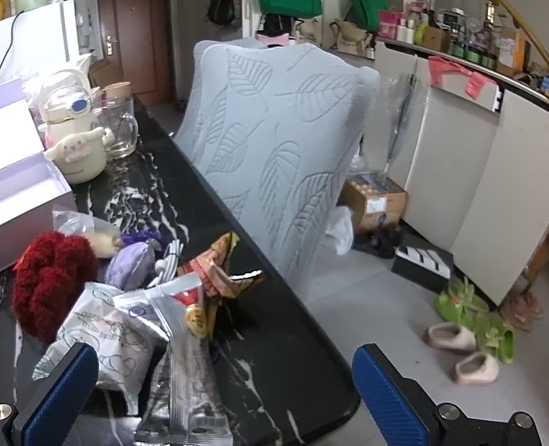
<question>Can you tell how far pixel (329, 70) is from the camera in centimeters? Tell me briefly.</question>
<answer>Roughly 44.5 centimeters.</answer>
<question>Is it the case that pixel (228, 10) lies farther from the camera than pixel (93, 191)? Answer yes or no.</question>
<answer>yes</answer>
<question>What's the distance from my viewpoint to pixel (330, 129) in centimeters? Tell me briefly.</question>
<answer>Depth: 41.2 centimeters.</answer>
<question>Compare the depth of pixel (94, 396) and pixel (485, 301); which is closer to the camera? Tell me briefly.</question>
<answer>Pretty sure it's pixel (94, 396).</answer>
<question>How far does pixel (176, 31) lie from the point of view of this shot in centimeters? Tell me briefly.</question>
<answer>Maybe 324.1 centimeters.</answer>
